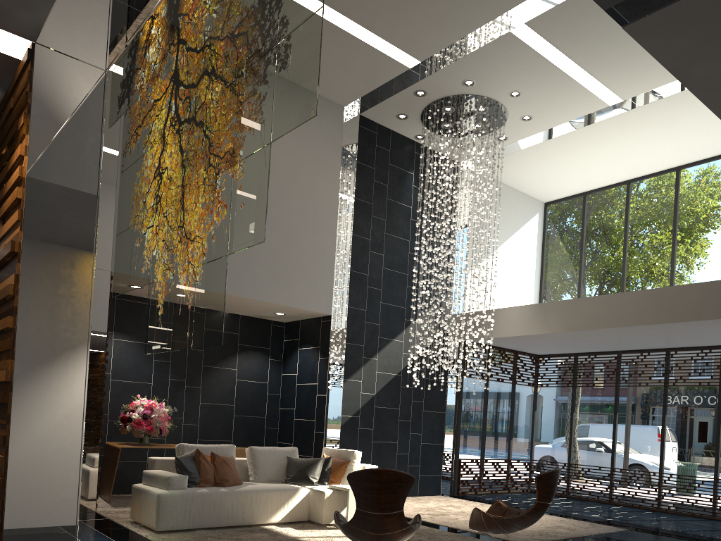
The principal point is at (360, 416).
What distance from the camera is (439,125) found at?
9511 mm

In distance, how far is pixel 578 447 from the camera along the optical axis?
11626 mm

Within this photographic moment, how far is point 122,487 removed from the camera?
850 cm

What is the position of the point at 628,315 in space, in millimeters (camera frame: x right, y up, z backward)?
(3792, 1422, -8594)

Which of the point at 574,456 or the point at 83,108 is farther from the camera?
the point at 574,456

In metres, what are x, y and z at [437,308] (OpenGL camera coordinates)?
(1.23, 1.71, -9.68)

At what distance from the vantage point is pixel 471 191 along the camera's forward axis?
8823 millimetres

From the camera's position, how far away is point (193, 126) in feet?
14.2

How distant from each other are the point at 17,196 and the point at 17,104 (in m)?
0.55

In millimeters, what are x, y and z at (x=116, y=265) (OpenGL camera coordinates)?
(-2212, 1364, -5504)

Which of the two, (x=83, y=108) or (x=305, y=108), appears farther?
(x=305, y=108)

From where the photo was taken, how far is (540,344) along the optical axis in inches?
429

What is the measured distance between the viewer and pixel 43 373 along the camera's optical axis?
2.72 meters

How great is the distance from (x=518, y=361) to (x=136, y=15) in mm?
10286

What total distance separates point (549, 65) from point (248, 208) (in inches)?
241

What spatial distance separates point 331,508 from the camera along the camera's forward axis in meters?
6.96

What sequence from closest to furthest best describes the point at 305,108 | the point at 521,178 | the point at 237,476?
the point at 305,108 < the point at 237,476 < the point at 521,178

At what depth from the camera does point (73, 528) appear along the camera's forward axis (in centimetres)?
282

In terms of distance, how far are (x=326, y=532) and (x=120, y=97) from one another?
473 cm

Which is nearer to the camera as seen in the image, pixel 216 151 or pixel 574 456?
pixel 216 151

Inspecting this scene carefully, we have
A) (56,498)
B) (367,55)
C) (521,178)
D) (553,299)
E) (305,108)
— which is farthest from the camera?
(553,299)

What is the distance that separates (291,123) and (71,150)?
3.78 feet

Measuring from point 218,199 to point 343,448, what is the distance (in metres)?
5.75
